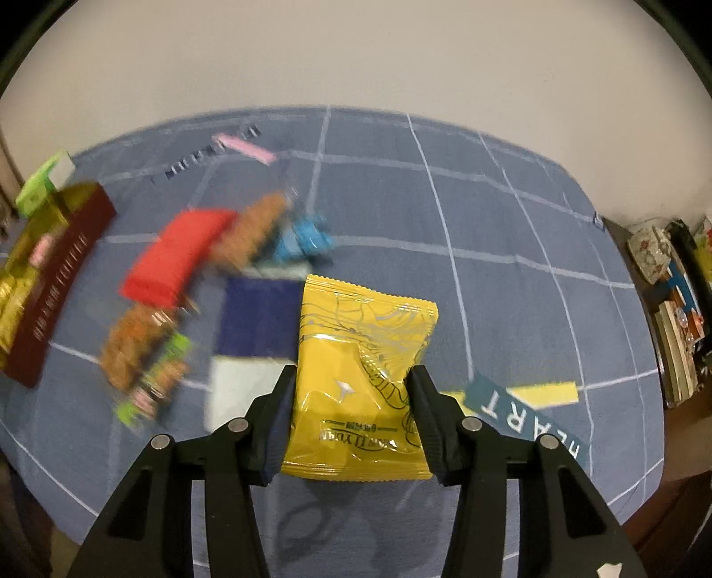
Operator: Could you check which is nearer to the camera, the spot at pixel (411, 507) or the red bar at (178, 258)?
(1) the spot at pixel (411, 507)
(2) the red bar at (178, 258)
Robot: (1) the spot at pixel (411, 507)
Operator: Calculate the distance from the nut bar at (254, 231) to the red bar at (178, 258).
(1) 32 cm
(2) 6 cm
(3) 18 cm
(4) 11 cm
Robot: (2) 6 cm
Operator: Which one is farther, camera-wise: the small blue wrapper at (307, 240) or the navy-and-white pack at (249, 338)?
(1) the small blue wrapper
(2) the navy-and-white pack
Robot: (1) the small blue wrapper
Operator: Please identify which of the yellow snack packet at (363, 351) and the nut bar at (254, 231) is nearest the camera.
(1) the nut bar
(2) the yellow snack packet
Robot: (2) the yellow snack packet
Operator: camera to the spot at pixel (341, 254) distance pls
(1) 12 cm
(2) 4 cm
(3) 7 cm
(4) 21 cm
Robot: (4) 21 cm
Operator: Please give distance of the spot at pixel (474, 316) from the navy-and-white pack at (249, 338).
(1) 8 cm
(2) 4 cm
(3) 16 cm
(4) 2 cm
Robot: (3) 16 cm
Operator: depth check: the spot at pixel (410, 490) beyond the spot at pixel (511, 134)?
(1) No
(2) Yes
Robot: (1) No
